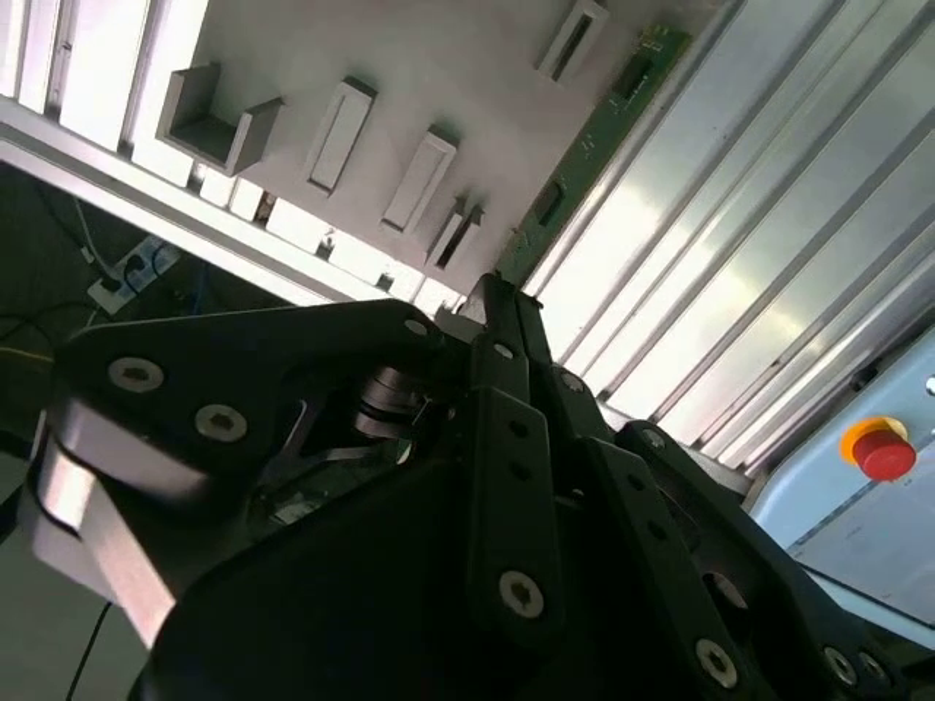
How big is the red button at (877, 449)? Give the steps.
Real span ≈ 3.0 cm
Edge pixels: (863, 435), (903, 475)
Span in pixels = √((903 - 863)² + (475 - 435)²) = 57 px
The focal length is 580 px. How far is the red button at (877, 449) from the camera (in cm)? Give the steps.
Depth = focal length × real span / span in pixels = 580 × 3.0 / 57 = 30.5 cm
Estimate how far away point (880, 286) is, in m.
0.331
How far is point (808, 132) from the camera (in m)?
0.292
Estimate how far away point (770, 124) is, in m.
0.291
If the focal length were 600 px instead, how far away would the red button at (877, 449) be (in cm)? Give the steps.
Depth = focal length × real span / span in pixels = 600 × 3.0 / 57 = 31.6 cm
